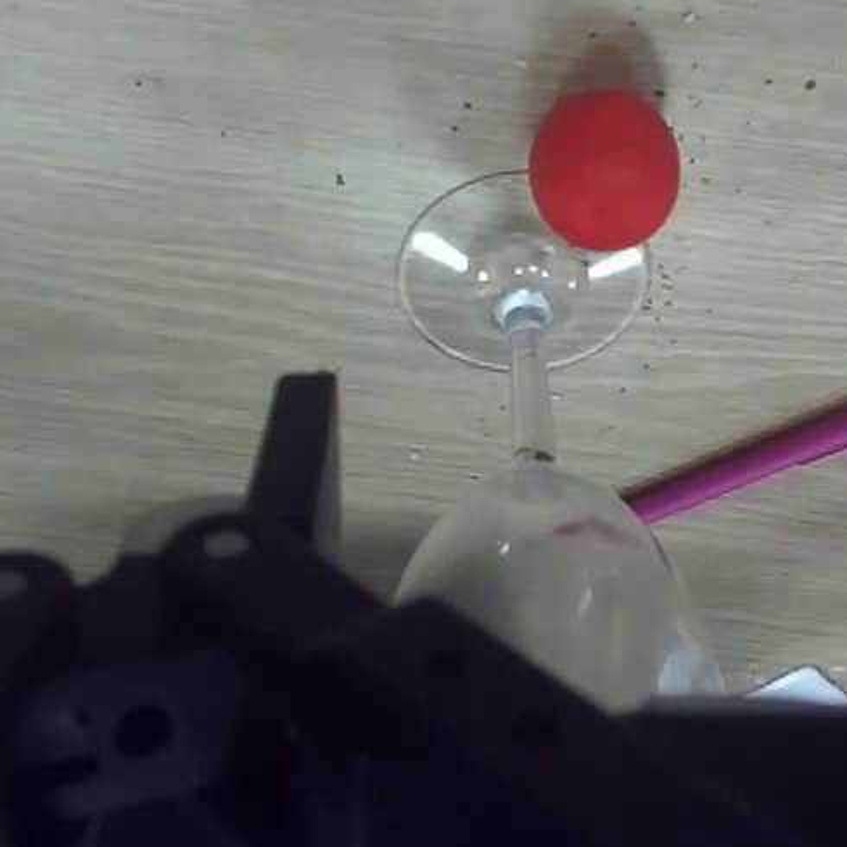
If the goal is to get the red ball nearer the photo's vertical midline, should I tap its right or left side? right
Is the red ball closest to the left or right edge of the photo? right
